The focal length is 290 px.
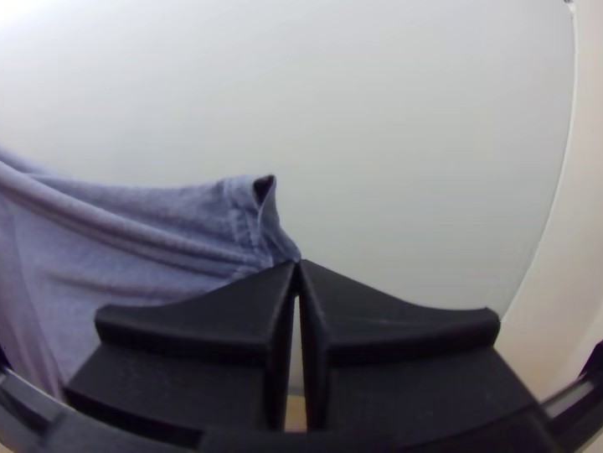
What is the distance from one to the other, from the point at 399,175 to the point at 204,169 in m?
0.350

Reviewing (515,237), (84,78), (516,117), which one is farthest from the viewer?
(515,237)

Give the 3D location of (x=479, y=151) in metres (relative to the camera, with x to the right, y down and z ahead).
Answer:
(0.370, -0.145, 0.499)

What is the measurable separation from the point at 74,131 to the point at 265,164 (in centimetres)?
40.3

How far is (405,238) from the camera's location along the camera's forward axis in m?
0.557

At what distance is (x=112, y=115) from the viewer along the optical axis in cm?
41.5

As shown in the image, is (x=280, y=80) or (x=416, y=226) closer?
(x=280, y=80)

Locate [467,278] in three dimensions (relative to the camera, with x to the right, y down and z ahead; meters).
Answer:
(0.406, 0.137, 0.618)

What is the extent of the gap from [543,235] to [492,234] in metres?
0.224

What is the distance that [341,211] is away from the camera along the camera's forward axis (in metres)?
0.522

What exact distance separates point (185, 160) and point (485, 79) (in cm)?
60.8

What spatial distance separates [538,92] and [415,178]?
0.413 meters

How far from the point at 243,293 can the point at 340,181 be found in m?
0.451

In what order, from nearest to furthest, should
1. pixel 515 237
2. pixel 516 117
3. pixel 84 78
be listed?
1. pixel 84 78
2. pixel 516 117
3. pixel 515 237

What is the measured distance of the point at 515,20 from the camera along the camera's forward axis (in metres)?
0.376

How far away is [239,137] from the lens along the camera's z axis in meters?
0.457

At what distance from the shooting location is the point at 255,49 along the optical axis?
15.79 inches

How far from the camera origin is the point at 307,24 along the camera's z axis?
1.275ft

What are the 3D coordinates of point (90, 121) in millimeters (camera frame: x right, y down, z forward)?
(-405, -186, 412)

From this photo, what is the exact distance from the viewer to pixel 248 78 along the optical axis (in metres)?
0.419

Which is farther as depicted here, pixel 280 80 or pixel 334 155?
pixel 334 155

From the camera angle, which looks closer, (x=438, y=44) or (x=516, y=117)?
(x=438, y=44)

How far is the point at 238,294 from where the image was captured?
0.219ft
